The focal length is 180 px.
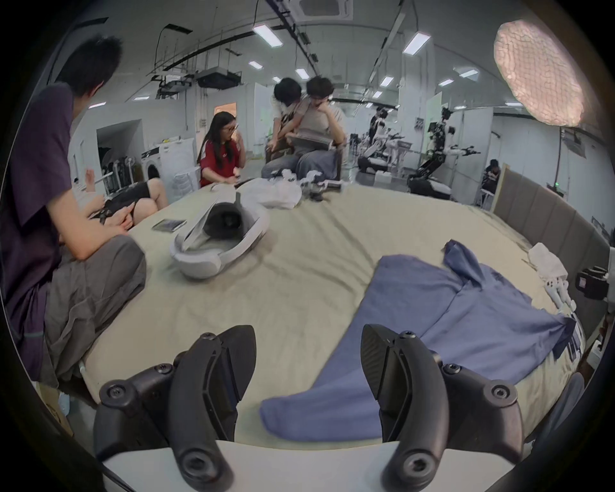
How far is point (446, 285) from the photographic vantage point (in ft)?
1.071

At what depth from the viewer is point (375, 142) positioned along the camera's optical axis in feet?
11.235

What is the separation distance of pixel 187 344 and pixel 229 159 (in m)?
1.466

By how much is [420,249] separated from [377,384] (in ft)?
1.526

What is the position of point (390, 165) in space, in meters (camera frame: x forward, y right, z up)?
(3.771, 1.976, 1.941)

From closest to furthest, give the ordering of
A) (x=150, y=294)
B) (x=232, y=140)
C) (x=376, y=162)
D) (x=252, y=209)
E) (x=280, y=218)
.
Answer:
(x=150, y=294)
(x=252, y=209)
(x=280, y=218)
(x=232, y=140)
(x=376, y=162)

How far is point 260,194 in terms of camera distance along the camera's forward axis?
2.196 feet

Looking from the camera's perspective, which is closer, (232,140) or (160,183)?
(160,183)

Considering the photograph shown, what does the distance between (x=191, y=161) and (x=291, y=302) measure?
8.548ft

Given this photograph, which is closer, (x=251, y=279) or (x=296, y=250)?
(x=251, y=279)

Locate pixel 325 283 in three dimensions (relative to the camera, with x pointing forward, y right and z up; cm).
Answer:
(34.1, 3.4, -7.0)

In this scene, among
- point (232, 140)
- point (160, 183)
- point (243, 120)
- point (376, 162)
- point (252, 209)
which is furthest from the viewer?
point (243, 120)

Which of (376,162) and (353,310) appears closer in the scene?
(353,310)

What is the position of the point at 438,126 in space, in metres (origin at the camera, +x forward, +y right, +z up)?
(1.760, 1.858, 1.710)

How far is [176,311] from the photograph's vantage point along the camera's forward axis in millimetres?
262

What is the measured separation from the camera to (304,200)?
2.365ft

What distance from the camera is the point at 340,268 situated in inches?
14.78

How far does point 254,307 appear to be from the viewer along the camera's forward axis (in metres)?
0.288

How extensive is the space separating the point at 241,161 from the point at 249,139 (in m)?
5.677

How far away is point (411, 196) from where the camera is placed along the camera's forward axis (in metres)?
0.879

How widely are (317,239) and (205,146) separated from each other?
4.171ft

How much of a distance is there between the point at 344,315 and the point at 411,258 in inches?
9.65

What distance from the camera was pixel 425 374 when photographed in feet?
0.163
